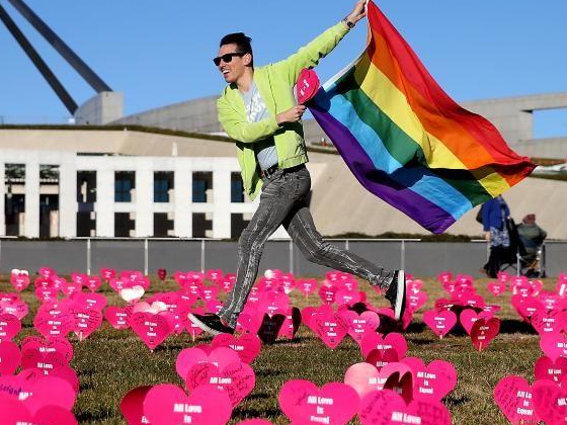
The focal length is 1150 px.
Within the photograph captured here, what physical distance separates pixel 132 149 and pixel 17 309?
190 feet

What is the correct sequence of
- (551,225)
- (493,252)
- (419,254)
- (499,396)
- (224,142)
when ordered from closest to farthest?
1. (499,396)
2. (493,252)
3. (419,254)
4. (551,225)
5. (224,142)

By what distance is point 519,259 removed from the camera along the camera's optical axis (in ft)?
74.6

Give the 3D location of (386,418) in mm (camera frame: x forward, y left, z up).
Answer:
(3292, -293, -588)

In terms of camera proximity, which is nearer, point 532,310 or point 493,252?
point 532,310

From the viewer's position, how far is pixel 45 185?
60783mm

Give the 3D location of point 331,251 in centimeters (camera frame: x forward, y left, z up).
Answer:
(751, -31, -25)

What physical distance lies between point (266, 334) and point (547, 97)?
208 feet

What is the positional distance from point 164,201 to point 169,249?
3121 centimetres

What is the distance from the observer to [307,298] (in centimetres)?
1440

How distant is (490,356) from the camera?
7117 millimetres

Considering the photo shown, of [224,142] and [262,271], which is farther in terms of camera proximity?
[224,142]

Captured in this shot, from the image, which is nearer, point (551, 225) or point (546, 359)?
point (546, 359)

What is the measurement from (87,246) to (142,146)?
4167 centimetres

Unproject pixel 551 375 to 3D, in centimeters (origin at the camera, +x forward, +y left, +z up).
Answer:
(482, -112, -68)

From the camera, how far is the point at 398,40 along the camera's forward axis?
817 cm

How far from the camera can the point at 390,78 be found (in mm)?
8219

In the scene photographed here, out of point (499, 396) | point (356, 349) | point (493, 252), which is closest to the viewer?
point (499, 396)

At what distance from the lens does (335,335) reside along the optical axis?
756 centimetres

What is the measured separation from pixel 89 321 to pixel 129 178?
5163 cm

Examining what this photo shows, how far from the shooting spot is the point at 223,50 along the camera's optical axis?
725 centimetres

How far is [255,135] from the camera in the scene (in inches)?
273

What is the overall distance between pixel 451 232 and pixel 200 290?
3798 cm
